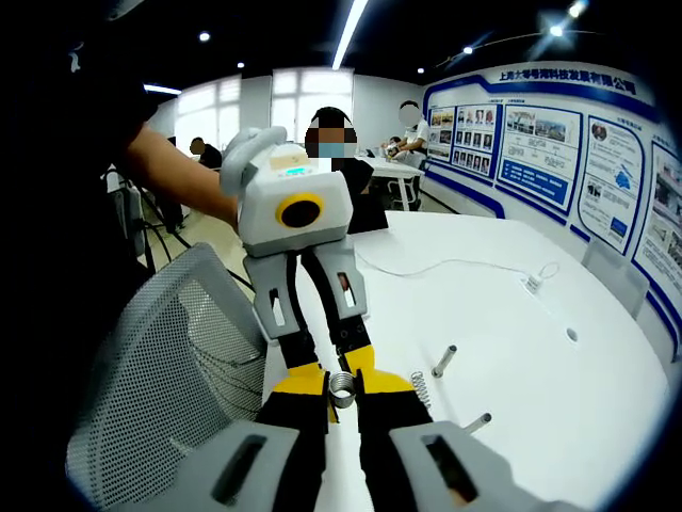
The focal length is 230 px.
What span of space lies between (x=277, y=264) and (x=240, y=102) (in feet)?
16.065

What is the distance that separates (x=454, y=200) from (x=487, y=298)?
354.9cm

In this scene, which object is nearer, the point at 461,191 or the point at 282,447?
the point at 282,447

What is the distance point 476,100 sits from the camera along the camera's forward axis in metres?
2.180

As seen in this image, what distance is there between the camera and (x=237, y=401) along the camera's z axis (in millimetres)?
240

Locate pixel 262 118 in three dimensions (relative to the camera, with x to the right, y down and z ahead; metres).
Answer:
(-1.624, -2.862, 3.542)

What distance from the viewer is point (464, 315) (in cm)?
35.8

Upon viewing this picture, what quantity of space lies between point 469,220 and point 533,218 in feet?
6.038

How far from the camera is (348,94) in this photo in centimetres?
351.8

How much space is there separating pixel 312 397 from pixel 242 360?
0.265 meters

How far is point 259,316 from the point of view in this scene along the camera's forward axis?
139 mm

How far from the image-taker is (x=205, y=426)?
0.174 meters

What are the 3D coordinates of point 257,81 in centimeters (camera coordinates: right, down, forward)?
(-172.8, -359.8, 307.7)

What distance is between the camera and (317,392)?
7.8 cm

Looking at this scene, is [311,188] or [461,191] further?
[461,191]

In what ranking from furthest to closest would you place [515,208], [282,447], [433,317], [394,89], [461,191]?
[394,89] > [461,191] > [515,208] > [433,317] > [282,447]

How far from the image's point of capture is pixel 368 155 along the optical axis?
3150 millimetres
